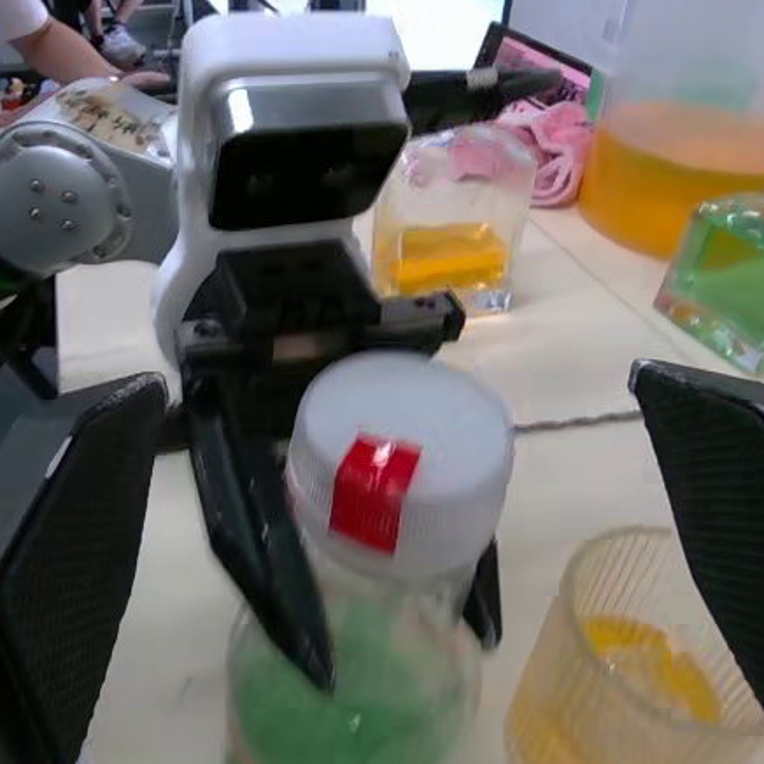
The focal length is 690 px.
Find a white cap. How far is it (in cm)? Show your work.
Position in the image: (417, 414)
Edges: (291, 438), (506, 494)
Size in the image = √((506 - 291)² + (494 - 438)²) = 222 px
Real size ≈ 3.8 cm
Distance from the camera = focal length × real size / size in the image = 690 × 3.8 / 222 = 11.8 cm
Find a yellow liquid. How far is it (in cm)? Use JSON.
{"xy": [659, 158], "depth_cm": 51.1}
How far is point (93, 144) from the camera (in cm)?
24.1
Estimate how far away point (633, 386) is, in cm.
10.5
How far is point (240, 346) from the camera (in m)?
0.176
